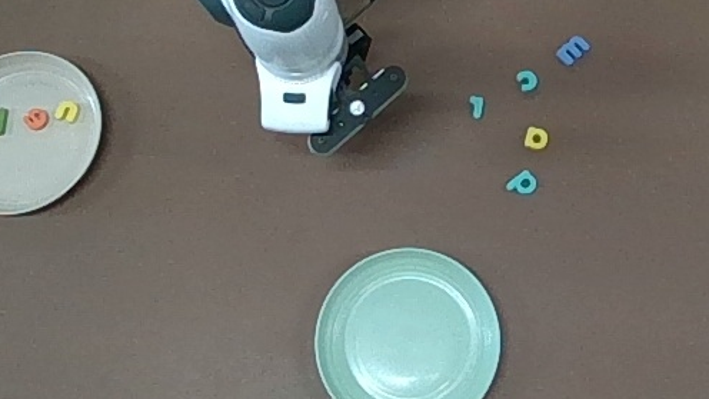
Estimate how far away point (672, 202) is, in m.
1.084
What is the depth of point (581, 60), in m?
1.139
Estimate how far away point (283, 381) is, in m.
1.016
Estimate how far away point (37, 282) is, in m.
1.048
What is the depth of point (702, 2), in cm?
116.6
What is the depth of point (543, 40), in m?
1.150
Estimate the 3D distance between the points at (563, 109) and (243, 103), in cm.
38.6
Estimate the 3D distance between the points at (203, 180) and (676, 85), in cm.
57.7
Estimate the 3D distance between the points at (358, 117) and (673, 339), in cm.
43.3
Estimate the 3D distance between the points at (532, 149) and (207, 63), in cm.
40.8
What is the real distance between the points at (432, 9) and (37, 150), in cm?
50.0
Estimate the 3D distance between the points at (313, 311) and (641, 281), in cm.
36.9
